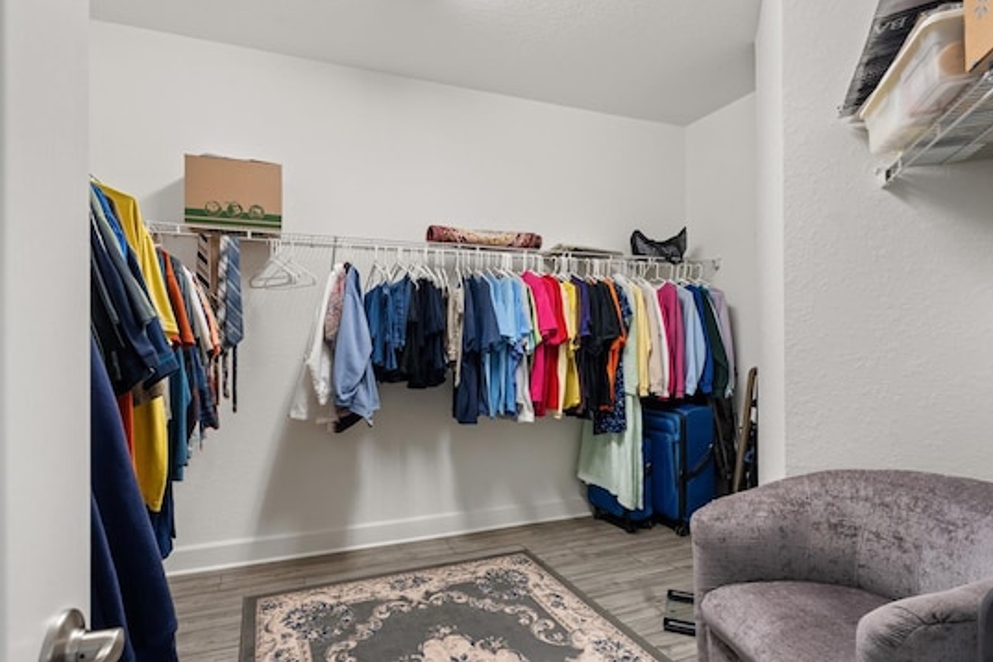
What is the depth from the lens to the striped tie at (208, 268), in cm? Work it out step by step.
Opposite edges: (209, 232), (207, 295)
Actual size across the view ~ 31.4 cm
Apparent size = sqrt((209 - 207)**2 + (295 - 232)**2) = 63 px
Focal length ~ 500 px
Distance = focal length * actual size / apparent size = 500 * 31.4 / 63 = 249.2 cm
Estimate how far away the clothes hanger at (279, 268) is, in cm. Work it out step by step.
Opposite edges: (250, 279), (316, 279)
Actual size across the view ~ 37.3 cm
Apparent size = 316 - 250 = 66 px
Distance = focal length * actual size / apparent size = 500 * 37.3 / 66 = 282.6 cm
